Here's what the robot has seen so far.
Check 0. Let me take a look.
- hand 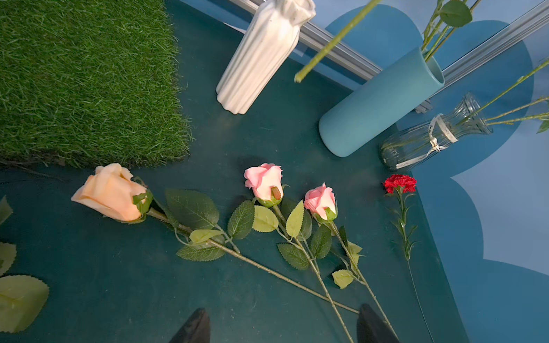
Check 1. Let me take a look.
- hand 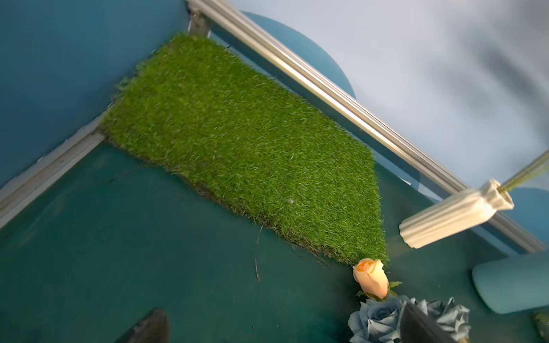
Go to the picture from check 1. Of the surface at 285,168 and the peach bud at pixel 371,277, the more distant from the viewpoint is the surface at 285,168.
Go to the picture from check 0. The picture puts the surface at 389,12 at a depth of 48.7 centimetres.
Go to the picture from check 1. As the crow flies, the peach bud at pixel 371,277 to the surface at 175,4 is 50.7 centimetres.
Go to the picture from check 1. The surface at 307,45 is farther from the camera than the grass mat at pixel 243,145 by 9.7 centimetres.
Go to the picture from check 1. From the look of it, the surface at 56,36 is 24.0 centimetres from the camera.
